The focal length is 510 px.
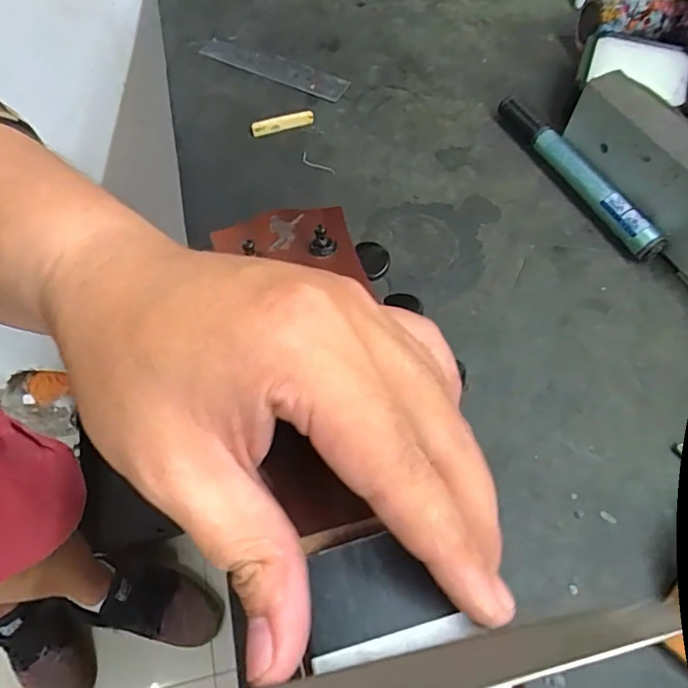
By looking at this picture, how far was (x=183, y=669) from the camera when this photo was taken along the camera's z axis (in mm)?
845

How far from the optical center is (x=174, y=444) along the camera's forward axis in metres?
0.127

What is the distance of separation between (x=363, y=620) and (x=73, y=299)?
0.113m

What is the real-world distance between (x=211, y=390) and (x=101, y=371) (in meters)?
0.031

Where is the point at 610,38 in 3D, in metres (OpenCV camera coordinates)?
(0.185, -0.212, 0.355)

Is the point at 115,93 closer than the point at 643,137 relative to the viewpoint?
No

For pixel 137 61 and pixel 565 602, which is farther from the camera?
pixel 137 61

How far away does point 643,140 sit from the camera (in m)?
0.281

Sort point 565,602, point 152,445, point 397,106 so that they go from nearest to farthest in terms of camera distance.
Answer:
point 152,445 → point 565,602 → point 397,106

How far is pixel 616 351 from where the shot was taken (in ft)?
0.916

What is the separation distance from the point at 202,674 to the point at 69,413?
23.33 inches

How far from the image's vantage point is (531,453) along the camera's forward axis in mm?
254

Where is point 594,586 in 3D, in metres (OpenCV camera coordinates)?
(0.111, 0.107, 0.228)

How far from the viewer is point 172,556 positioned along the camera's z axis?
3.022 ft

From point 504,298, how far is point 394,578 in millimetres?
199

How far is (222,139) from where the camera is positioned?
0.356 meters

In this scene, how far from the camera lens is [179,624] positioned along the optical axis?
83.6 cm

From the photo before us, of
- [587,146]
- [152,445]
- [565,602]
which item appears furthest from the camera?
[587,146]

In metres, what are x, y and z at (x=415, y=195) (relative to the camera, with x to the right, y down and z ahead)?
(0.046, -0.096, 0.330)

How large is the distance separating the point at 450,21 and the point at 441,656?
445 millimetres

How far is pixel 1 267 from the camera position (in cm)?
15.6

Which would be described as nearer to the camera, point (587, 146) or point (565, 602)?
point (565, 602)
